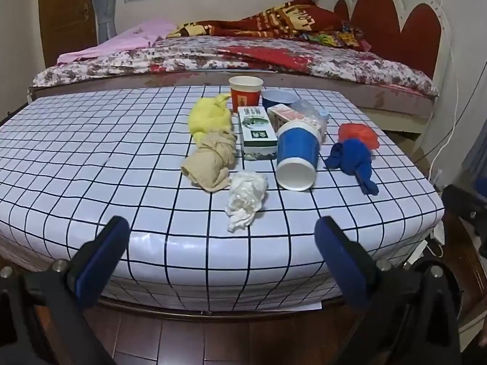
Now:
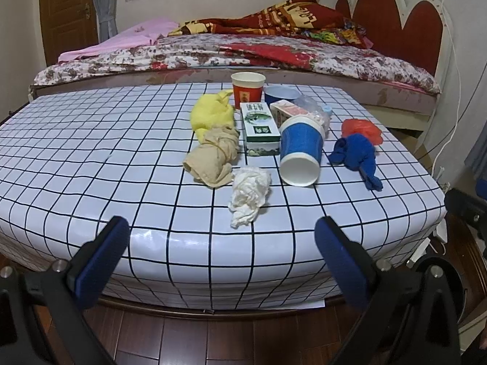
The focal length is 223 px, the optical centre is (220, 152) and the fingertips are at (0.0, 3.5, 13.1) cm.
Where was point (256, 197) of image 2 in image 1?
[252, 202]
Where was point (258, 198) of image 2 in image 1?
[254, 202]
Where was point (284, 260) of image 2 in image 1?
[280, 263]
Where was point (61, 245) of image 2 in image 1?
[60, 247]
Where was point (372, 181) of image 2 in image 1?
[368, 186]
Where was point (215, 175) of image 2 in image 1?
[212, 179]
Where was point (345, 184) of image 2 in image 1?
[341, 188]
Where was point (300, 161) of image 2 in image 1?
[296, 167]
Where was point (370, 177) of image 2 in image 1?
[366, 181]
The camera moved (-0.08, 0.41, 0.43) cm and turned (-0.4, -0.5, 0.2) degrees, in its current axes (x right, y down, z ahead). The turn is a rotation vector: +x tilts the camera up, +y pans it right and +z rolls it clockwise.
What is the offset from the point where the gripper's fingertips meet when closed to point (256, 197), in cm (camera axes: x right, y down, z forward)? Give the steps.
In image 1: (252, 202)
Lens distortion: small
Without the rotation = (252, 202) rotated by (0.4, 0.5, -0.2) degrees = (254, 200)
Parallax in y = 200 - 197 = 3 px, too small to triangulate
Depth by eye ~ 23.7 cm
Right of the camera ~ 4.0 cm
Down from the camera ~ 4.9 cm
Offset = (right, down, depth) - fingertips = (4.0, 4.9, 23.7) - (0.0, 3.5, 13.1) = (4.0, 1.4, 10.6) cm
Would the fingertips close on that exact spot? no
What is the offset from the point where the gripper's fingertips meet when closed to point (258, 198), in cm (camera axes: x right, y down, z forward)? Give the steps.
In image 1: (254, 202)
Lens distortion: small
Without the rotation = (254, 202) rotated by (0.4, 0.5, -0.2) degrees = (256, 200)
Parallax in x = 256 - 258 = -2 px, too small to triangulate
Depth by eye ~ 23.7 cm
Right of the camera = (x - centre x) * depth / focal length = (258 - 220) * 23.7 / 223 = 4.0 cm
Down from the camera = (y - centre y) * depth / focal length = (198 - 152) * 23.7 / 223 = 4.9 cm
Offset = (right, down, depth) - fingertips = (4.0, 4.9, 23.7) - (0.0, 3.5, 13.1) = (4.0, 1.4, 10.6) cm
Would the fingertips close on that exact spot? no
